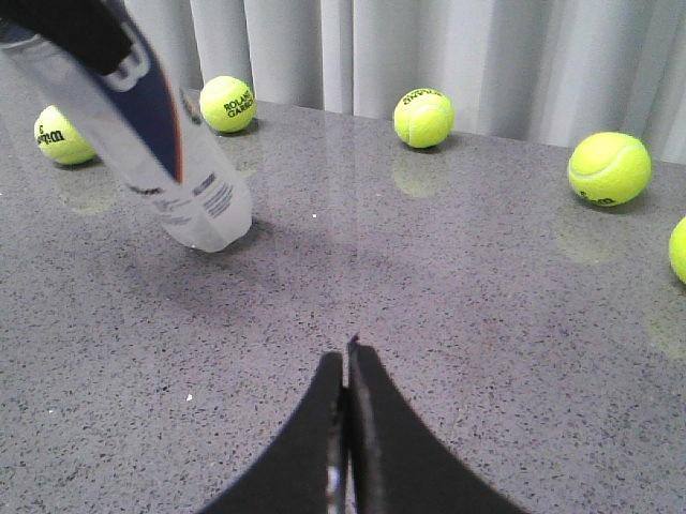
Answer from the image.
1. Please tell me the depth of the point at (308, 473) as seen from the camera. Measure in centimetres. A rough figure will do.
7 centimetres, roughly.
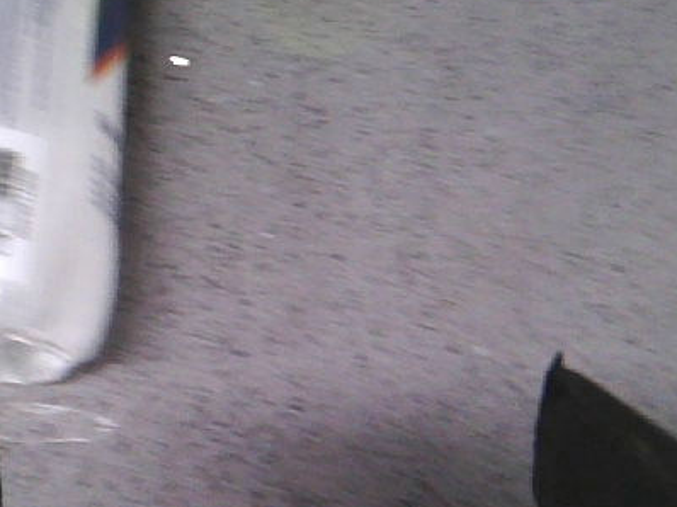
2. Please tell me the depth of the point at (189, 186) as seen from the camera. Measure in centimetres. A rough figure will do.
30 centimetres, roughly.
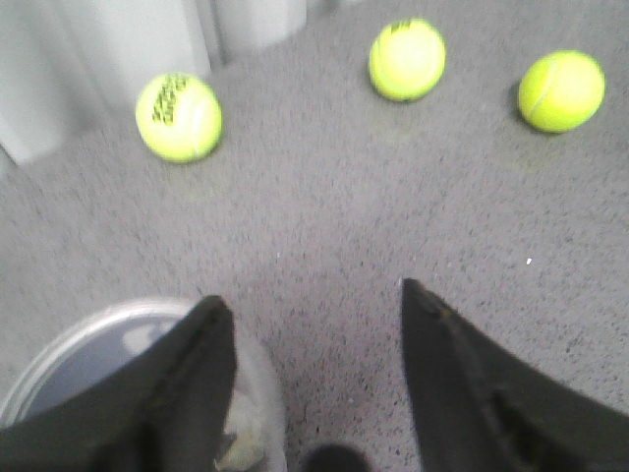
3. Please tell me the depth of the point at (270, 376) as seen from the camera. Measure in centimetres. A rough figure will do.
34 centimetres, roughly.
